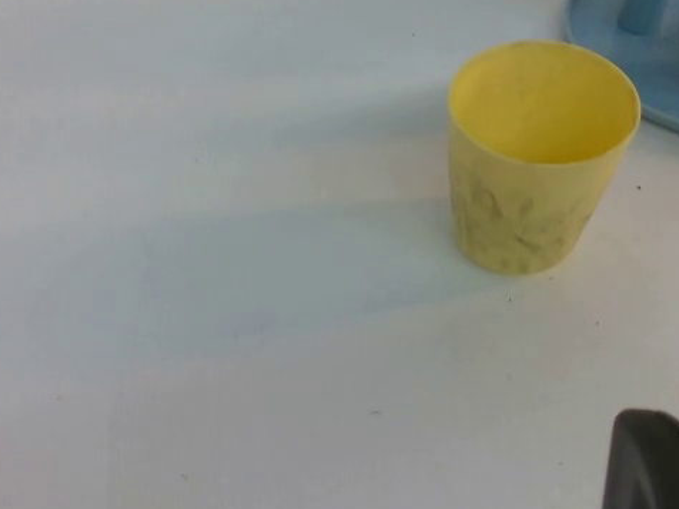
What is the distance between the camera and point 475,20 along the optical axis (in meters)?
0.54

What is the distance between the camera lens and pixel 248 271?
1.364 feet

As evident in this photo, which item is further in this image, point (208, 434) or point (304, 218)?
point (304, 218)

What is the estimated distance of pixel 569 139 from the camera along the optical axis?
15.87 inches

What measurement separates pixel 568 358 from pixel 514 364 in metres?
0.02

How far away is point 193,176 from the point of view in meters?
0.46

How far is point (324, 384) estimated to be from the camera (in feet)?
1.23

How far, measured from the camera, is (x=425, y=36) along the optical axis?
0.53 metres

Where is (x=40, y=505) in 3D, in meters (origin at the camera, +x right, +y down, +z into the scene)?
(-0.118, 0.100, 0.344)

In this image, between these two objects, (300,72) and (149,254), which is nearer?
(149,254)

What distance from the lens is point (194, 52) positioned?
1.722 ft

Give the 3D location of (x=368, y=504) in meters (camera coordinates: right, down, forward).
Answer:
(0.012, 0.099, 0.341)

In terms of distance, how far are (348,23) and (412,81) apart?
0.224ft

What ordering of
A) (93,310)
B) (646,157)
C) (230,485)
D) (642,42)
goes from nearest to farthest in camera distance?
(230,485), (93,310), (646,157), (642,42)

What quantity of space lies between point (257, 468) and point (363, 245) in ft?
0.41

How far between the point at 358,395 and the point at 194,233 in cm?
12.4

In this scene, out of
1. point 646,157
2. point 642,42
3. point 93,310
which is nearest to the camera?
point 93,310

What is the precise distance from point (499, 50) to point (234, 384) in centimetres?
18.7

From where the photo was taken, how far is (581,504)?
1.115ft

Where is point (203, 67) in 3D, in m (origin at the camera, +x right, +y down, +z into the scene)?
(-0.081, -0.112, 0.515)

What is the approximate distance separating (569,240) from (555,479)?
0.359 ft

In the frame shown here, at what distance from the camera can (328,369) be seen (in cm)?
38.0

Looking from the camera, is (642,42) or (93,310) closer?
(93,310)
